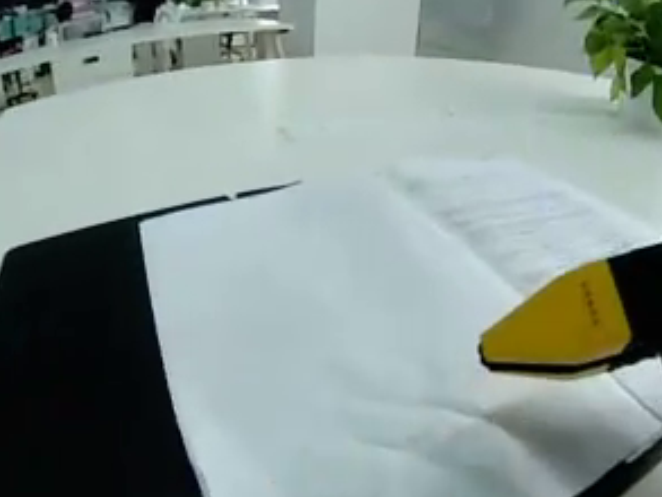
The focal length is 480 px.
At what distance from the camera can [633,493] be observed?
0.146 m

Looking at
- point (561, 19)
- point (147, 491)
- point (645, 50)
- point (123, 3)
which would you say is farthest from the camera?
point (123, 3)

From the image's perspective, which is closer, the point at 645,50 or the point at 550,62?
the point at 645,50

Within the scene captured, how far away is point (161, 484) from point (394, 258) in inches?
7.13

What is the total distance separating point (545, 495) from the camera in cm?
14.4

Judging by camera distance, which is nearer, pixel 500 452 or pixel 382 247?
pixel 500 452

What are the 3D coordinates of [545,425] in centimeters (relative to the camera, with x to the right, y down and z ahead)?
(8.8, 7.1, 17.1)

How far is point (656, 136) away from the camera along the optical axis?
70.6 cm

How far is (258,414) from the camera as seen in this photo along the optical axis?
18.4 centimetres

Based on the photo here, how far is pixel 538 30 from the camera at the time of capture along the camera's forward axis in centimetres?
262.0

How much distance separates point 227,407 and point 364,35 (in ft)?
9.817

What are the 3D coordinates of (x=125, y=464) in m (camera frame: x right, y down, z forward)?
(-0.083, 0.082, 0.162)

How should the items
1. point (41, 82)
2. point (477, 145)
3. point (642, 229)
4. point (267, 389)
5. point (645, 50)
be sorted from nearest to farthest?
1. point (267, 389)
2. point (642, 229)
3. point (477, 145)
4. point (645, 50)
5. point (41, 82)

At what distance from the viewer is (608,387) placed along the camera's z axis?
0.606 ft

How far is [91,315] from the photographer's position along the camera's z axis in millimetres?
241

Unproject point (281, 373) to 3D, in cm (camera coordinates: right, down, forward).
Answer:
(-2.2, 5.5, 20.4)

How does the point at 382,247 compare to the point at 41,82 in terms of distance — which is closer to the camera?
the point at 382,247

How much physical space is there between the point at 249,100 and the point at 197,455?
0.584 metres

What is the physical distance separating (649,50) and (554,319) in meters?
0.842

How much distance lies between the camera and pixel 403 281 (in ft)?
0.852

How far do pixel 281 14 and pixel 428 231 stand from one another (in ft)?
10.181

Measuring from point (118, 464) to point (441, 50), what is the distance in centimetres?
379.6

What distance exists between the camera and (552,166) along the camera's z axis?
47.5 centimetres
